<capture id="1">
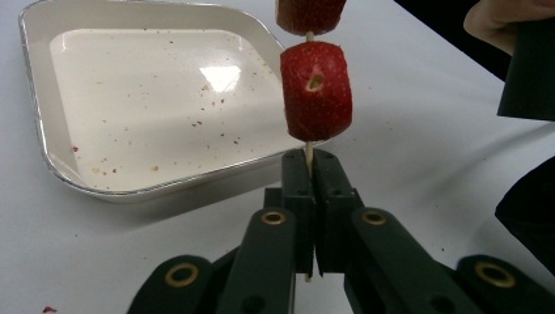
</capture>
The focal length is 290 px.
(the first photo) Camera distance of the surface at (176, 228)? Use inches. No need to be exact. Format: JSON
{"value_in": 5}
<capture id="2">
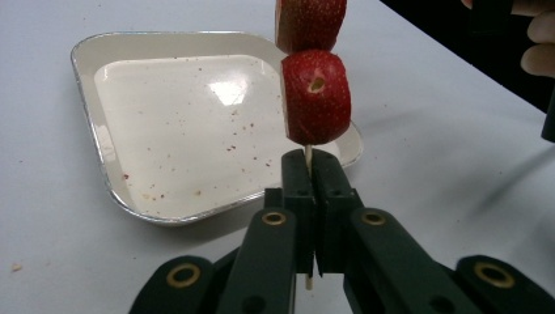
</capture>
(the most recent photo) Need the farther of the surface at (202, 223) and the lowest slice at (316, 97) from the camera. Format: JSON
{"value": "surface at (202, 223)"}
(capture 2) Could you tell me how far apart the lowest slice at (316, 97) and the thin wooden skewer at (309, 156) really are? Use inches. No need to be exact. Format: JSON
{"value_in": 1}
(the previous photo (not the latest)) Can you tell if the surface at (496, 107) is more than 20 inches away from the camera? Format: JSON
{"value": false}
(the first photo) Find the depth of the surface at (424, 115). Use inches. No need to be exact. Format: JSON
{"value_in": 10}
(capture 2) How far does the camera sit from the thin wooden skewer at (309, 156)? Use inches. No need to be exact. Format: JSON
{"value_in": 4}
